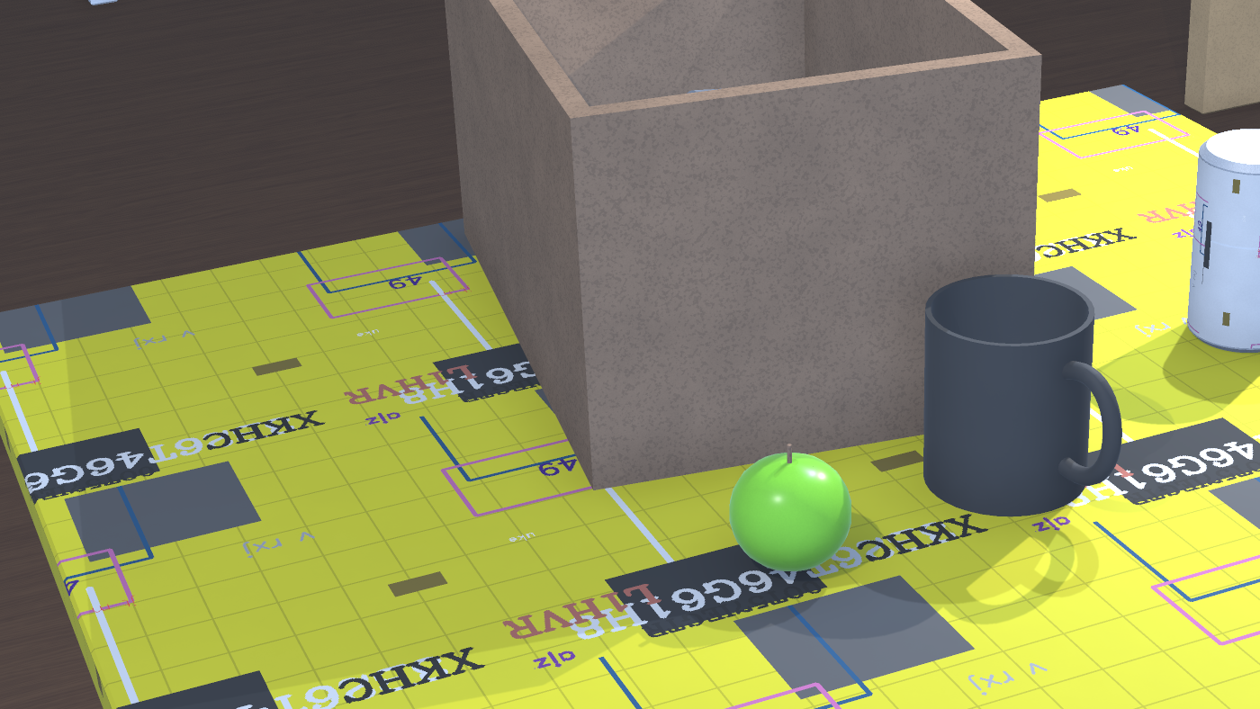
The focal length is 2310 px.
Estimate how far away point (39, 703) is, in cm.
239.9
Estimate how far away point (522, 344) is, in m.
1.44
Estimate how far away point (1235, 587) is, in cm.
116.4
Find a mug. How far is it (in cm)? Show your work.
Position in the image: (1012, 396)
Opposite edges: (1022, 275), (1022, 516)
Size in pixels = 516 - 275 = 241 px
Real size ≈ 13.4 cm
Distance from the camera = focal length * real size / size in pixels = 2310 * 13.4 / 241 = 128.4 cm
